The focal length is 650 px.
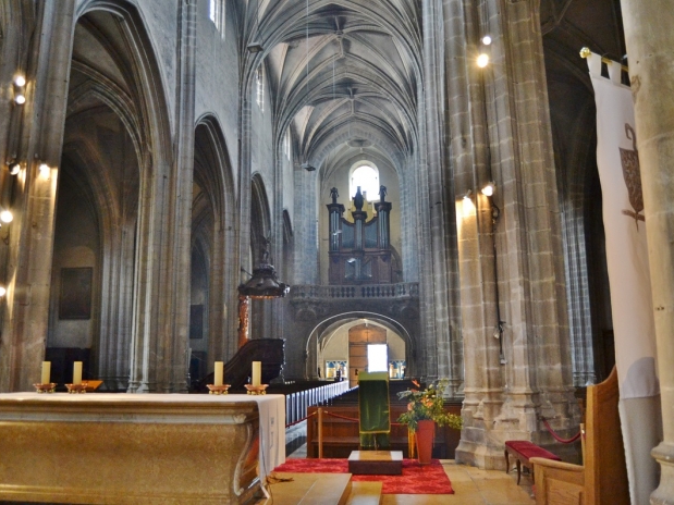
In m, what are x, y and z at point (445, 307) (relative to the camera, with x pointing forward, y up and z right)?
(15.53, -1.30, 2.57)

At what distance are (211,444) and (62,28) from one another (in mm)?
8190

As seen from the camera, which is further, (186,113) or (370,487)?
(186,113)

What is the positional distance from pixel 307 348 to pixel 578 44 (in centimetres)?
1793

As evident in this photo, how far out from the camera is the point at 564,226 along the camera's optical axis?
20.6m

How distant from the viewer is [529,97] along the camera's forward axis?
9883 mm

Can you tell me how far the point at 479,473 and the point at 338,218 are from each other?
88.1 feet

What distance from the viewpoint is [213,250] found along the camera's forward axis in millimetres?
20609

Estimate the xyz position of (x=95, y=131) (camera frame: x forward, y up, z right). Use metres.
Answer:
(20.59, 3.87, -7.70)

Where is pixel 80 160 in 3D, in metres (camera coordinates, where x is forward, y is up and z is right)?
(20.95, 2.98, -8.33)

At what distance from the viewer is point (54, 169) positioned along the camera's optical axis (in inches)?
371

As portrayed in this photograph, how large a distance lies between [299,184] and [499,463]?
2576 centimetres

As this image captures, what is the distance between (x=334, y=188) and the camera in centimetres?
3532

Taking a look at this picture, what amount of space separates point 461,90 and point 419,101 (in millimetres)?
12664

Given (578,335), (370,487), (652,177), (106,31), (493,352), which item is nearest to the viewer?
(652,177)

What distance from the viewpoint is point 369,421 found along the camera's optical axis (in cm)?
835

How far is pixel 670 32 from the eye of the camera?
3492 mm

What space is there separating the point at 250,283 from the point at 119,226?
5911mm

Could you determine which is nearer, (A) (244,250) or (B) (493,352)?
(B) (493,352)

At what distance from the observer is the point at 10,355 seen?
867cm

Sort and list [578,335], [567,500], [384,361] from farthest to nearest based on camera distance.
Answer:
1. [384,361]
2. [578,335]
3. [567,500]

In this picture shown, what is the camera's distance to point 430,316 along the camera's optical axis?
70.8 ft
